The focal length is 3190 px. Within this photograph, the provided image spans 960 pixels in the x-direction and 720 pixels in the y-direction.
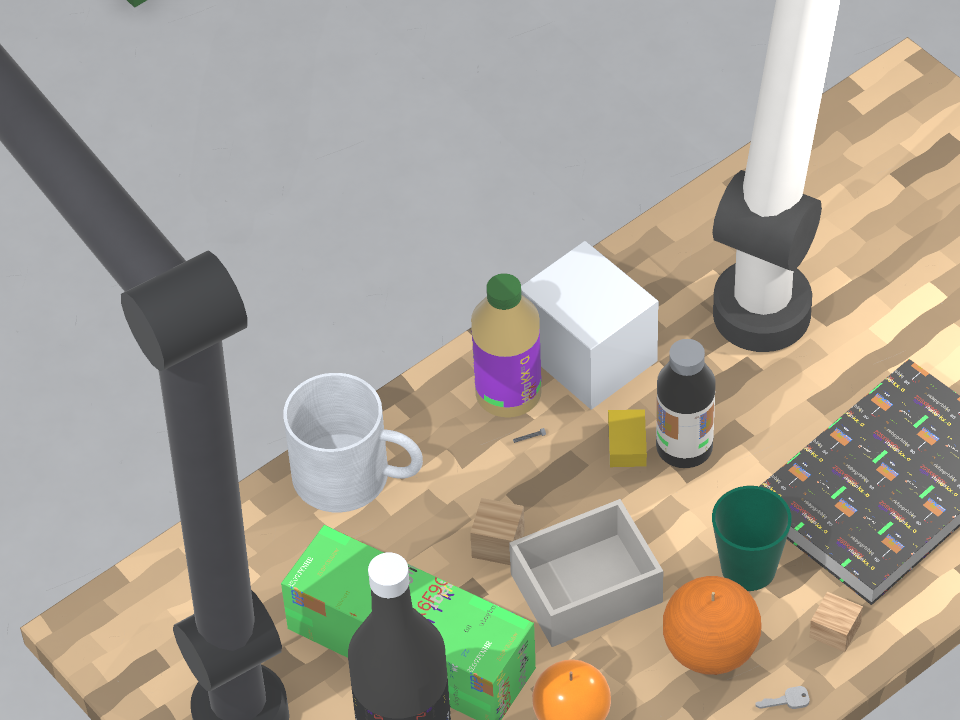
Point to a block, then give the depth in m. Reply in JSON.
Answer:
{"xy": [836, 621], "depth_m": 2.674}

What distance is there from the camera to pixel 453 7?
4.238 meters

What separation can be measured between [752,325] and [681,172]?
1.204 metres

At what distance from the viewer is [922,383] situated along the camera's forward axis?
2.827 meters

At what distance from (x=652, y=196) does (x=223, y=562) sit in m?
1.687

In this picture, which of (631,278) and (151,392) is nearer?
(631,278)

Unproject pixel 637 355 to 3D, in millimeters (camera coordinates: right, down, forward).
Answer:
(141, -4, 2849)

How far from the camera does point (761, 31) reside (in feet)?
13.753

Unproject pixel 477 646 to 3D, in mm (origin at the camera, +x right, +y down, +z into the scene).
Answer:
(-2, 235, 2617)

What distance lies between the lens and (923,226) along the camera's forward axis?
297.0 cm

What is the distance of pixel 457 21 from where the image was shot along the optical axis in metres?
4.222

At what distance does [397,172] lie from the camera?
159.93 inches

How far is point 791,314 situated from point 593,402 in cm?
19.6

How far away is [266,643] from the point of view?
254.8 centimetres

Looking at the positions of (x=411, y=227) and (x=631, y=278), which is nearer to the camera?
(x=631, y=278)

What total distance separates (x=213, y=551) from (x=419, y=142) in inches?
68.40

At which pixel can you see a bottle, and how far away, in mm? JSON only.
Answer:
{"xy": [506, 349], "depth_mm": 2772}

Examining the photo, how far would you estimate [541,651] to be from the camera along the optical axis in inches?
106.16

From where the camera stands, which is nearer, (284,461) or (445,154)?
(284,461)
